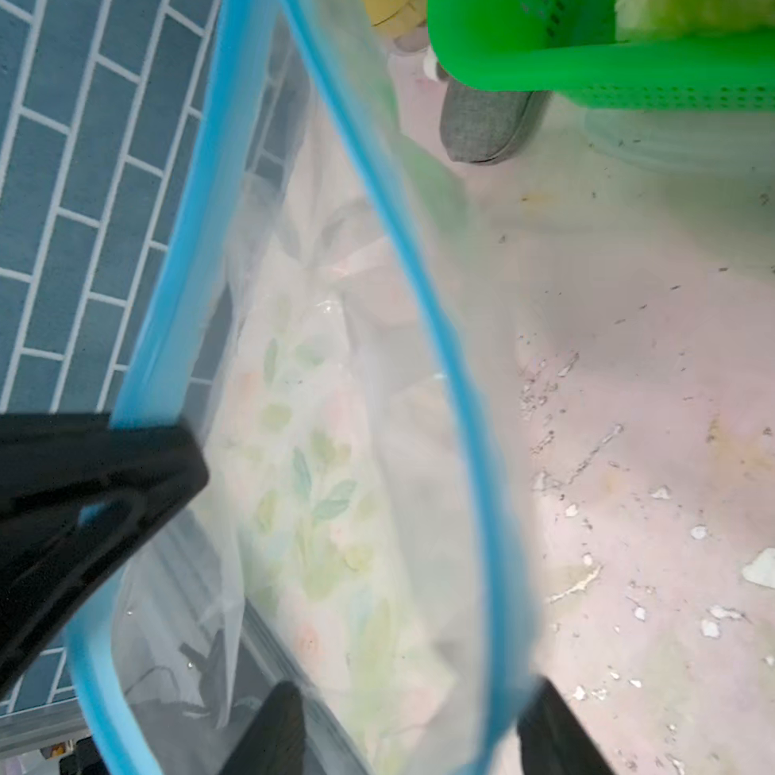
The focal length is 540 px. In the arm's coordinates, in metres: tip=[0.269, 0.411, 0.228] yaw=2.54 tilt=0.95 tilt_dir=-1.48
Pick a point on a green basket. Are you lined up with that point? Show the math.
Green basket: at (519, 1)
Where the gripper would land, going straight down: (705, 591)
Gap right in the picture ≈ -0.051 m
Gap up in the picture ≈ 0.302 m
Picture right, in the arm's axes = (cos(yaw), sin(yaw)) = (cos(2.54), sin(2.54)) = (-0.824, 0.566)
Picture up, in the arm's axes = (-sin(yaw), cos(yaw)) = (-0.566, -0.824)
Move = gap right × picture right + gap up × picture up = -0.051 × (-0.824, 0.566) + 0.302 × (-0.566, -0.824) = (-0.129, -0.278) m
New position = tip + move = (0.269, 0.411) + (-0.129, -0.278) = (0.140, 0.133) m
Length of the move = √((-0.129)² + (-0.278)²) = 0.306 m
Lined up (within 0.02 m)? 0.306 ≥ 0.02, so no
